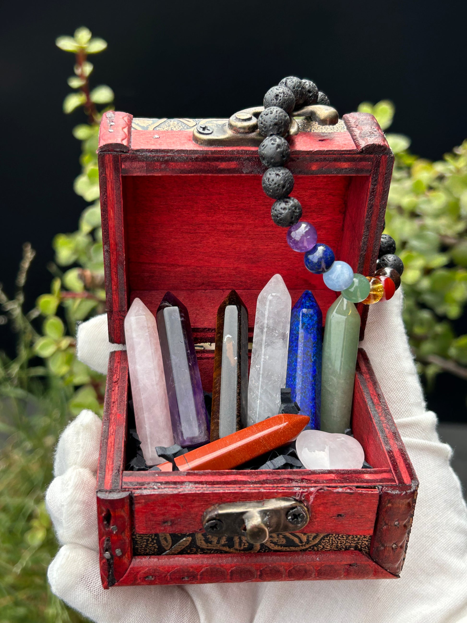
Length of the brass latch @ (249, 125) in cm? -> 3.8 cm.
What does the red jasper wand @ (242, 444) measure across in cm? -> 0.8 cm.
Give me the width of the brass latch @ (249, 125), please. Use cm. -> 1.0 cm.
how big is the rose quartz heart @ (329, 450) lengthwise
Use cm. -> 1.8 cm.
